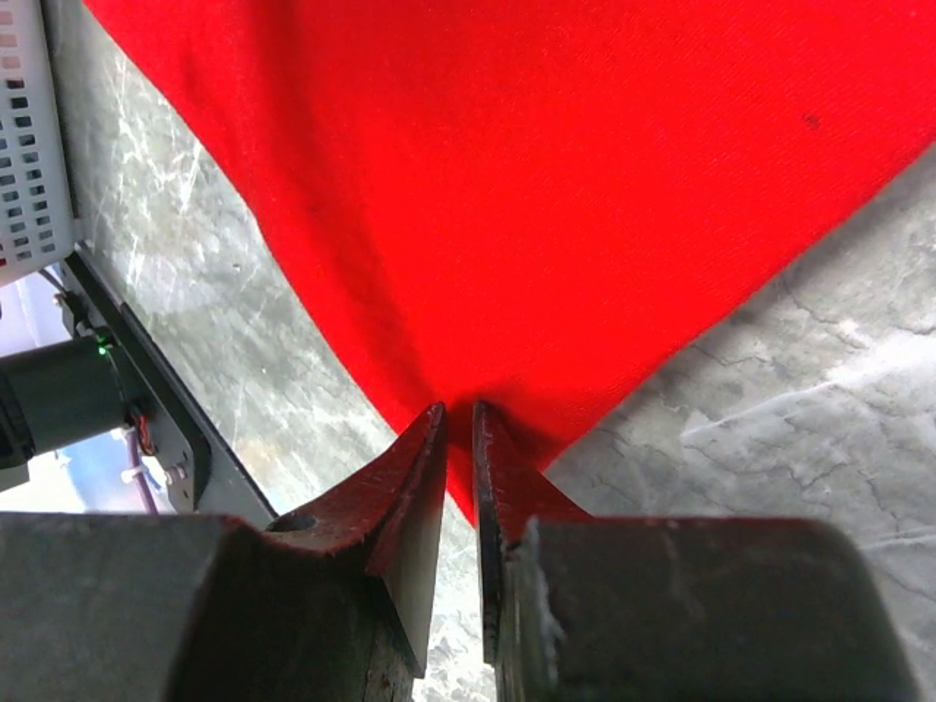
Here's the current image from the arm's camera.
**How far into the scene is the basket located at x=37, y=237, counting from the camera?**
35.2 centimeters from the camera.

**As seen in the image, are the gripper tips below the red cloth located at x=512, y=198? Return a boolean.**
True.

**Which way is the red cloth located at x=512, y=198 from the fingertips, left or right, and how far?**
Approximately 1.2 centimeters right.

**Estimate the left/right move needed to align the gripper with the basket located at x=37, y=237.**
Looks like 27.1 centimeters left.

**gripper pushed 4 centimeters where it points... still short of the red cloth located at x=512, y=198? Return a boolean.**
False

